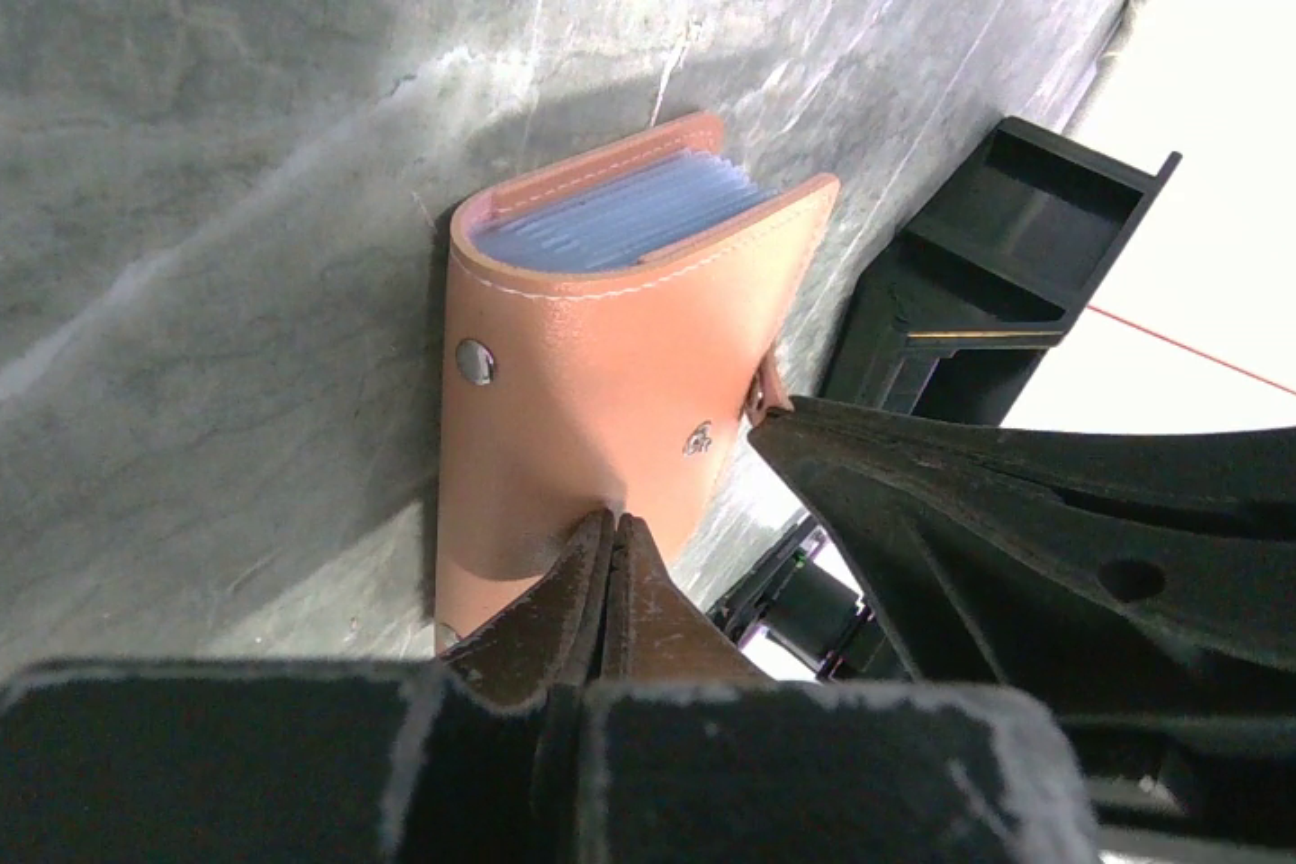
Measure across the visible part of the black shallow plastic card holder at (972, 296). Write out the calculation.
Actual size ≈ 7.5 cm
Edges: (915, 218), (1072, 323)
Apparent size = √((1072 - 915)² + (323 - 218)²) = 189 px
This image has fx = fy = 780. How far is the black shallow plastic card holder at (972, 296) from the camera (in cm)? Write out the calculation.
Depth = focal length × actual size / apparent size = 780 × 7.5 / 189 = 31.0 cm
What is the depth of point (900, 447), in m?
0.159
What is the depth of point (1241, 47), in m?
0.492
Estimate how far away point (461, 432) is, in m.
0.120
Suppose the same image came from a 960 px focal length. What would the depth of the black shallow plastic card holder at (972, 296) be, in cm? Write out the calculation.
Depth = focal length × actual size / apparent size = 960 × 7.5 / 189 = 38.1 cm
